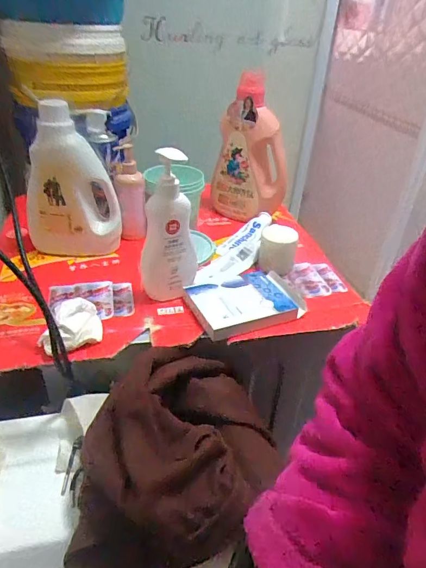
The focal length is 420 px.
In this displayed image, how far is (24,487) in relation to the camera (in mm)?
522

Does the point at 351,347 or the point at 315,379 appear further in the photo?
the point at 315,379

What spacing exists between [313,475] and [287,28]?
1.329 metres

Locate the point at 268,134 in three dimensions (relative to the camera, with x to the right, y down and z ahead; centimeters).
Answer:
(11.7, -31.7, 88.2)

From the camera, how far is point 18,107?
100.8cm

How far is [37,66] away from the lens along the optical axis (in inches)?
36.82

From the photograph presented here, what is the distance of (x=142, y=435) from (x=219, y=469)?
95mm

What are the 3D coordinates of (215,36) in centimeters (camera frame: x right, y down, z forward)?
(0.9, -75.1, 126.0)

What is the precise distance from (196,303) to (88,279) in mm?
234

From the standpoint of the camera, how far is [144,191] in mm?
836

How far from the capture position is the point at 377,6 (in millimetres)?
2144

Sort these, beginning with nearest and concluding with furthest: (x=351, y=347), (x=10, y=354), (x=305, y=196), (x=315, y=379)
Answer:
(x=351, y=347) < (x=10, y=354) < (x=315, y=379) < (x=305, y=196)

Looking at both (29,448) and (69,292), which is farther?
(69,292)

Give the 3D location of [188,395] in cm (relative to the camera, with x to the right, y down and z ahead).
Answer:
(-3.2, 14.8, 55.1)

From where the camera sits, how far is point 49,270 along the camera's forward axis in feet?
2.455

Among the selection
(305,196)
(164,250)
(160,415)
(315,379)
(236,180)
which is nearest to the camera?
(160,415)

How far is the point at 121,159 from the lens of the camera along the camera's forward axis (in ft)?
2.634

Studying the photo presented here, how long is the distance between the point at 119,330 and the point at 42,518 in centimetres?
25.8

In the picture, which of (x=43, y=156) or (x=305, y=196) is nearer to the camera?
(x=43, y=156)

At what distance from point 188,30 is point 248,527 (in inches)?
52.63

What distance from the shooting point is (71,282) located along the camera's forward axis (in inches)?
29.79

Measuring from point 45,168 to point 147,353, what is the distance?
0.389 m

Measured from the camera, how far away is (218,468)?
45.4 cm
